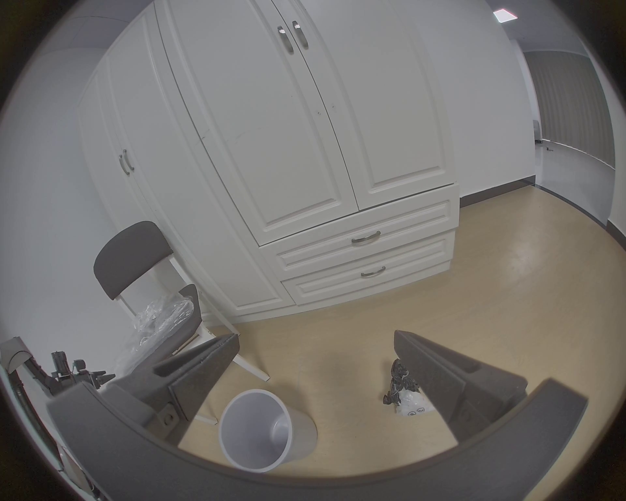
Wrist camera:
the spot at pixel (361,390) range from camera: 470 millimeters
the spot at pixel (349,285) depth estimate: 748 millimeters
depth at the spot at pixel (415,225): 573 millimeters
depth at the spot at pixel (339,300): 818 millimeters
